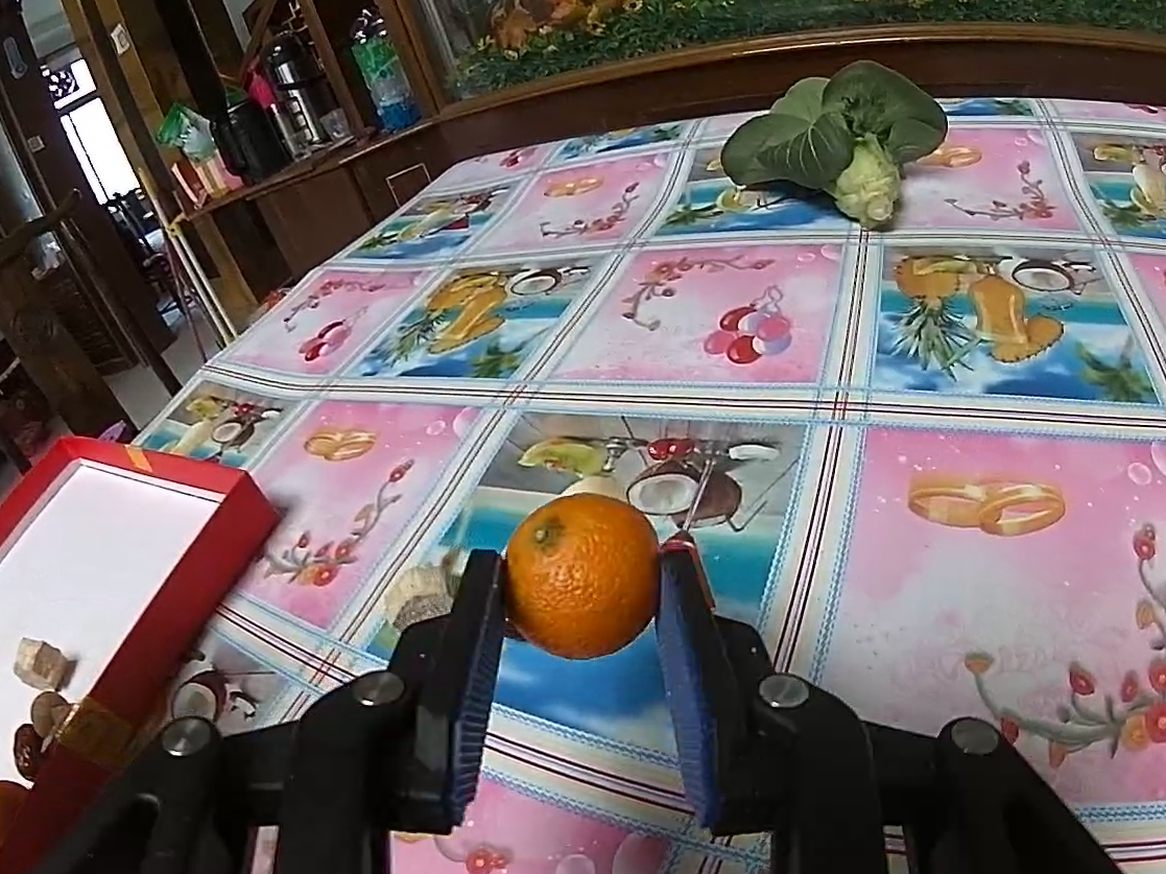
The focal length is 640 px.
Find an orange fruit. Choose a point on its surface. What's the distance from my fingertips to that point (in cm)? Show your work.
Where the fingertips would meet: pixel (580, 586), depth ≈ 12.9 cm
Orange fruit: pixel (585, 557), depth ≈ 11.0 cm
Ahead = object depth - fingertip depth = 11.0 - 12.9 = -1.9 cm
Right of the fingertips ≈ 0.1 cm
Down from the fingertips ≈ -1.1 cm
Distance = √(ahead² + right² + down²) = √((-1.9)² + 0.1² + (-1.1)²) = 2.2 cm
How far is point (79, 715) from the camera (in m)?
0.167
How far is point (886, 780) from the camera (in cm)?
6.4
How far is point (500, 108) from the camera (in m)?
1.313
